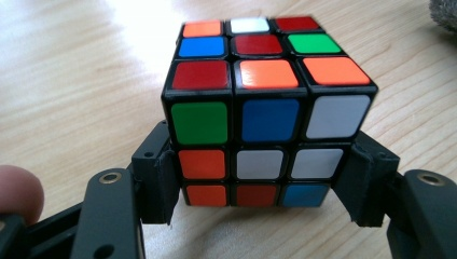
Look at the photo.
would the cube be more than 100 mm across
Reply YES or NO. NO.
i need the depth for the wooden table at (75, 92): 156 mm.
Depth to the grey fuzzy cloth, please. 160 mm.
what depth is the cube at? 63 mm.
